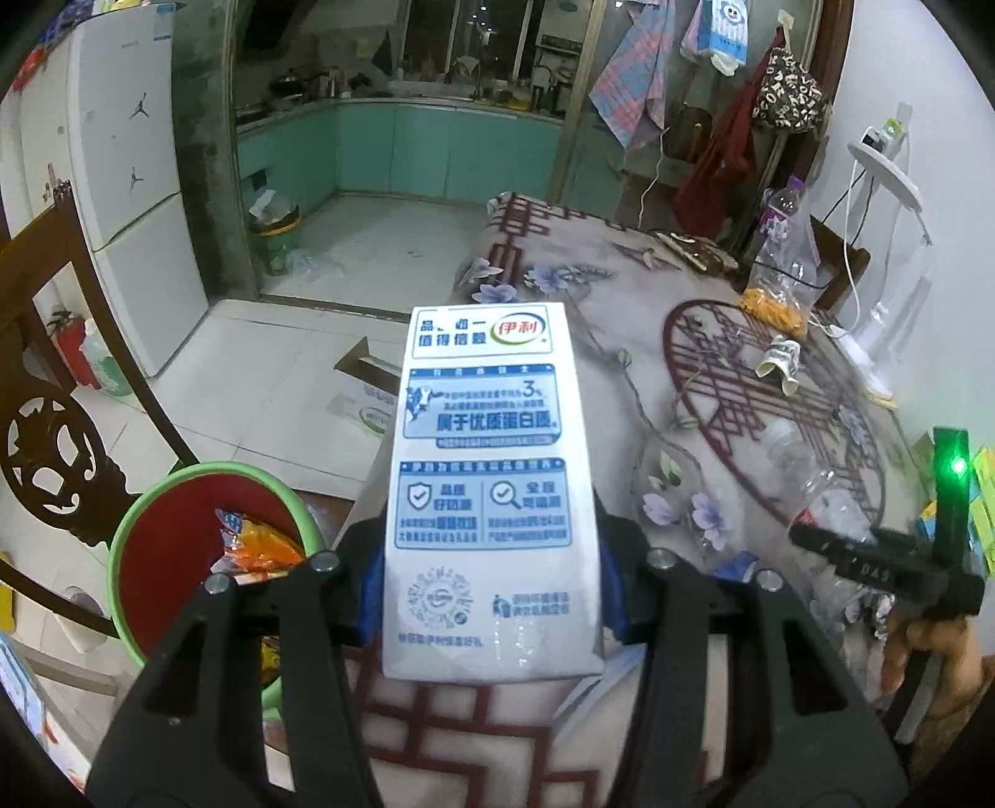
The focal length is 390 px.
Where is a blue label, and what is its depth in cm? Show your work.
Pixel: (502, 405)
Opposite edges: (405, 410), (558, 403)
Size in the image = √((558 − 405)² + (410 − 403)²) = 153 px
Actual size ≈ 4.0 cm
Distance = focal length × actual size ÷ size in the image = 390 × 4.0 ÷ 153 = 10.2 cm
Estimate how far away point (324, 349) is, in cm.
133.2
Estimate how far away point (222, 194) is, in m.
1.104
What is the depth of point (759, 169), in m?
0.853
